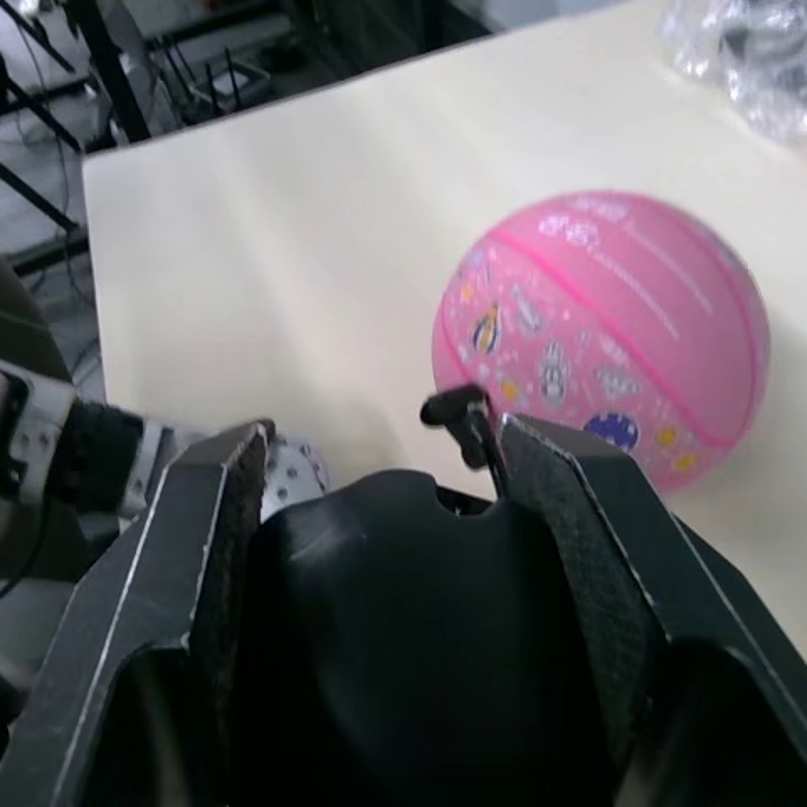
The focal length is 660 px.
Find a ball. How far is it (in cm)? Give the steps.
Location: (604, 315)
Opposite edges: (467, 256), (762, 392)
Span in the image = √((762 − 467)² + (392 − 256)²) = 325 px
Real span ≈ 16.1 cm
Depth = focal length × real span / span in the image = 660 × 16.1 / 325 = 32.7 cm
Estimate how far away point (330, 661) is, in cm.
7.1
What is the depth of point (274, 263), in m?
0.604
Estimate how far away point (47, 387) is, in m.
0.345
